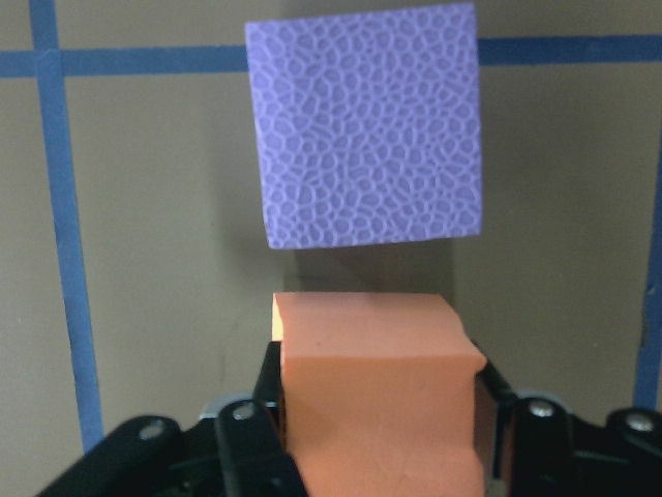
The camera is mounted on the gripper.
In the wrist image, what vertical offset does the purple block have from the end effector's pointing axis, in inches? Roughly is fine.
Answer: Up by 3 in
